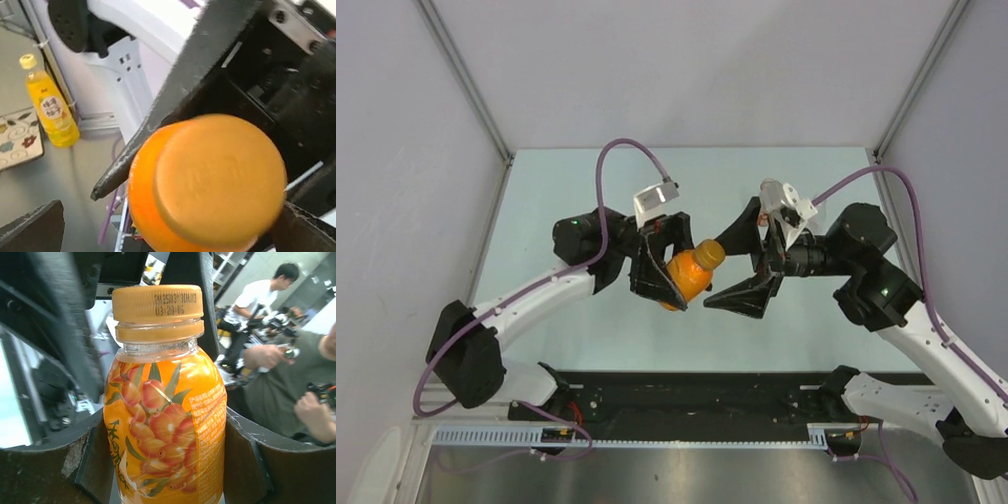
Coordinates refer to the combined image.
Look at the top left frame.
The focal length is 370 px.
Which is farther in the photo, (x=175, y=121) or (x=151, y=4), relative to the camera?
(x=151, y=4)

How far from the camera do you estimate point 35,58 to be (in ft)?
2.647

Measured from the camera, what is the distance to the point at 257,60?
19.1 centimetres

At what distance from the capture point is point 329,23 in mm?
167

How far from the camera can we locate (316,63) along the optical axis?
166mm

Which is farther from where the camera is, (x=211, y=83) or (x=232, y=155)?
(x=211, y=83)

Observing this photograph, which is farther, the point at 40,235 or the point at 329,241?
the point at 40,235

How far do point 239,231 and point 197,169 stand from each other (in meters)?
0.023

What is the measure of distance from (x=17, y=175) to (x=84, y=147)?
0.523 ft

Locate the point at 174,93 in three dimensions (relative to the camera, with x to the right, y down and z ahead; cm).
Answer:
(0.3, -1.6, 18.4)

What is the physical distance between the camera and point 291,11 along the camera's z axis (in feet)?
0.557

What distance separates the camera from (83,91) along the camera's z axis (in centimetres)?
88.5

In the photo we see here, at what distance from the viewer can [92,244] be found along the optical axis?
638 mm

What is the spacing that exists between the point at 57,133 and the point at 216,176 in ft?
2.480

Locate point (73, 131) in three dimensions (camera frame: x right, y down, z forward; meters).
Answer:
(-0.216, 0.013, 0.851)

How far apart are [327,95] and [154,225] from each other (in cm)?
10.2

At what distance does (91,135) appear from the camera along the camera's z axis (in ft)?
2.873

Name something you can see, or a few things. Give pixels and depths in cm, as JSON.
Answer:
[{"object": "cap", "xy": [219, 182], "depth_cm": 11.1}]
